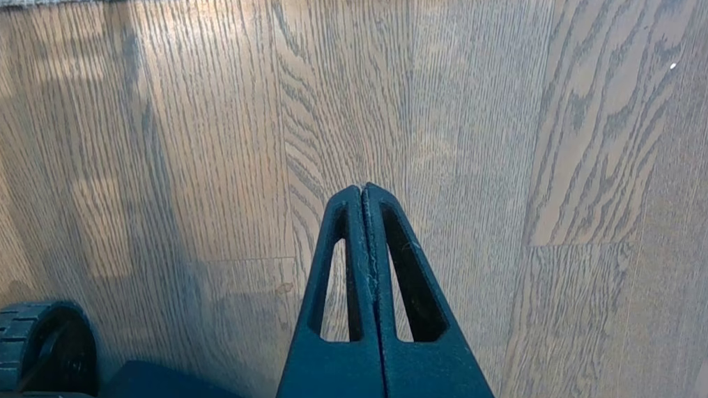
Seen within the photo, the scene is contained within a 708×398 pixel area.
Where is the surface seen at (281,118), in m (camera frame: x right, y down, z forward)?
(-0.071, -0.077, 0.434)

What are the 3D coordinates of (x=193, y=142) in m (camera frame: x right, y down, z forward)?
(-0.160, -0.055, 0.439)

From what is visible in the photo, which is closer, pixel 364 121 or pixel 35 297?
pixel 364 121

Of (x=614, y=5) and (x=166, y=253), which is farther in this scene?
(x=166, y=253)

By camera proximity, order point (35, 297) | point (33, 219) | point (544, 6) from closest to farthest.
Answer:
point (544, 6), point (33, 219), point (35, 297)

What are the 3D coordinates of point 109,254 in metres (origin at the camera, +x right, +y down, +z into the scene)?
(-0.272, 0.061, 0.479)

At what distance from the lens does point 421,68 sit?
423 mm

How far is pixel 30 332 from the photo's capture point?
0.408 metres

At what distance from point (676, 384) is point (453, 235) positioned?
374 millimetres

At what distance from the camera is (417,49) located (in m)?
0.417

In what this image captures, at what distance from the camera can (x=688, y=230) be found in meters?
0.504

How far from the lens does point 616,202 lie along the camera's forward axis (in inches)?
19.04

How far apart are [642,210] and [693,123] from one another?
0.095 meters

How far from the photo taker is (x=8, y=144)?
16.89 inches

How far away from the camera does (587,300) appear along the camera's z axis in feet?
1.720

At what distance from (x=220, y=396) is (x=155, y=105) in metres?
0.339

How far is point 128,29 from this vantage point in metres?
0.399

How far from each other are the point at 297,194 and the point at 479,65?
0.213m

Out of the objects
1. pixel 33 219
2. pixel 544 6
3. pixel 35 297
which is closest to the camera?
pixel 544 6

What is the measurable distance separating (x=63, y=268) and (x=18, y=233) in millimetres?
59

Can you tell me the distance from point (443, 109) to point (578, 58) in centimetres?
12.8

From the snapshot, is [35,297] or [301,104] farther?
[35,297]

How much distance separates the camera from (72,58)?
1.325 feet
